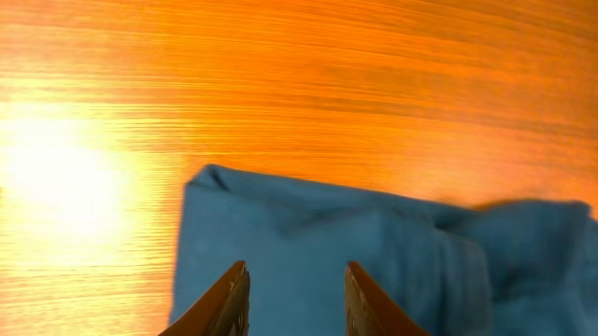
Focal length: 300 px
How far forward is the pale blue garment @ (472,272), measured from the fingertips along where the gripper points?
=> Something like 0.102 metres.
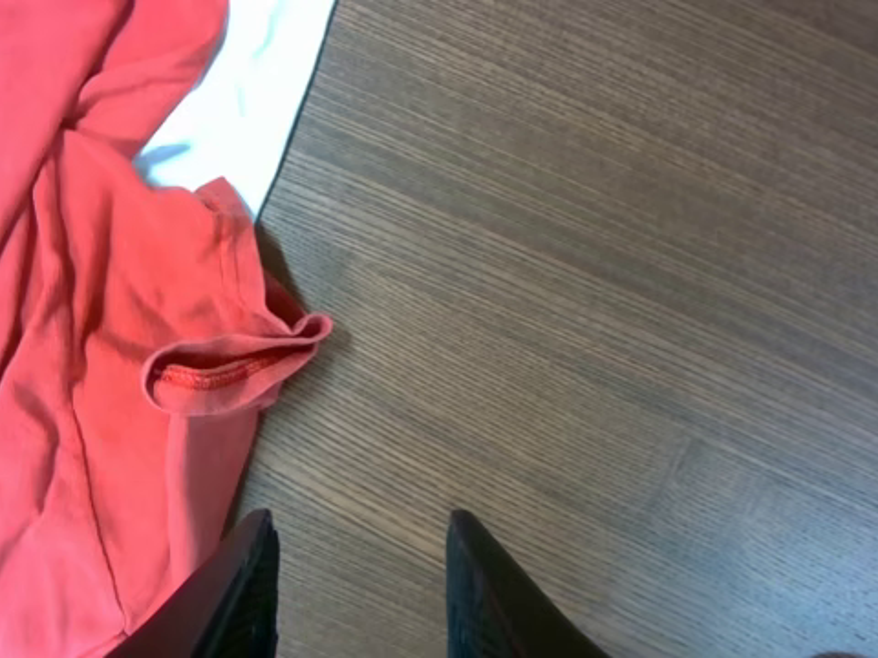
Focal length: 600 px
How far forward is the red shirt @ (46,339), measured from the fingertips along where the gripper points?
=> Something like 0.124 metres.
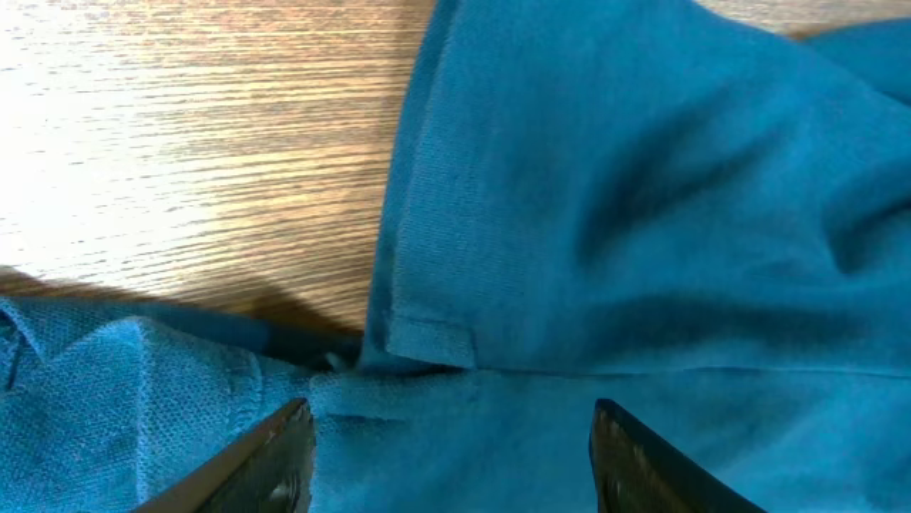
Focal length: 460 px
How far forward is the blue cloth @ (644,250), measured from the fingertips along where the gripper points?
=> Something like 0.077 metres.
